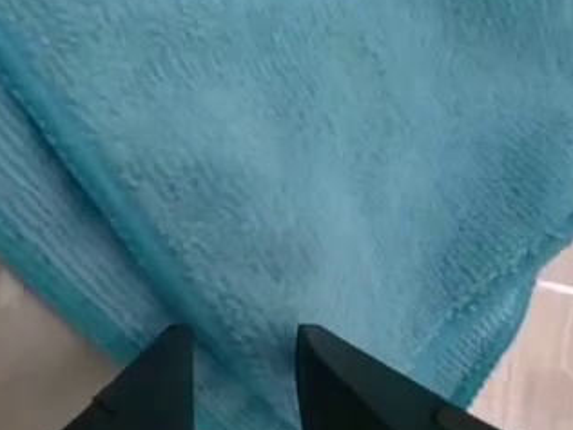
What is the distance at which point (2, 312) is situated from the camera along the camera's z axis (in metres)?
0.094

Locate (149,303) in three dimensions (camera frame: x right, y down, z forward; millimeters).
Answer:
(-26, 17, 110)

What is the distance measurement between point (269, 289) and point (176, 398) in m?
0.044

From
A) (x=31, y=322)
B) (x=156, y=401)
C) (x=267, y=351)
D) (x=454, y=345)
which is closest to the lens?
(x=156, y=401)

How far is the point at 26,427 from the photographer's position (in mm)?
95

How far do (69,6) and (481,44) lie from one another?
4.12 inches

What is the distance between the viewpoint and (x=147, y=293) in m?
0.110

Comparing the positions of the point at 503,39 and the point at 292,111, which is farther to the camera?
the point at 503,39

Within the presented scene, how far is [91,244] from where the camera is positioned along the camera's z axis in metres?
0.103

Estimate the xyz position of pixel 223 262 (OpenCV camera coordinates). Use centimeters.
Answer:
(-1.3, 0.9, 11.4)

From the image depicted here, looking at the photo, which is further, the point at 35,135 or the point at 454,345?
the point at 454,345

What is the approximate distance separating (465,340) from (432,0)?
0.275 feet

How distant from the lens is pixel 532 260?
0.543ft

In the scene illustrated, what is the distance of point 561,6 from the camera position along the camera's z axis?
16.3 cm

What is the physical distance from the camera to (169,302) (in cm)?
11.1

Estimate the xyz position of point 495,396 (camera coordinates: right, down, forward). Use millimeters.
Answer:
(58, 52, 176)

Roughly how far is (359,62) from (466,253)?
5.5 centimetres

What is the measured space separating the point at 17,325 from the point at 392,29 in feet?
0.355

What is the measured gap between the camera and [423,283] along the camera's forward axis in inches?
5.87

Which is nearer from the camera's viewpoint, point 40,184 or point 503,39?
point 40,184

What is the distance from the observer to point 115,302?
0.105 meters

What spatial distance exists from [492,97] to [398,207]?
4.1cm

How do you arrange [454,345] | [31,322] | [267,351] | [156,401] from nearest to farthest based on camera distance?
[156,401]
[31,322]
[267,351]
[454,345]
